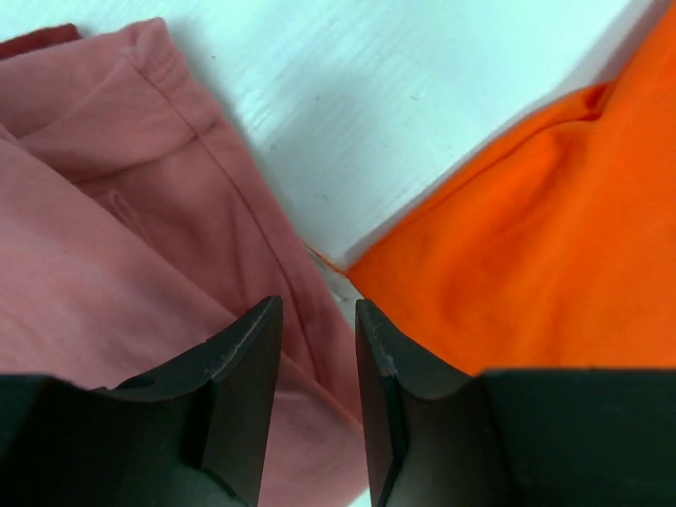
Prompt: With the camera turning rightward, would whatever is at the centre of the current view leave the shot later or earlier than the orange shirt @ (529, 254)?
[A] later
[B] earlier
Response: [B]

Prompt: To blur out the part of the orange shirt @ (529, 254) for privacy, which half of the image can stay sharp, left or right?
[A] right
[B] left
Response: [B]

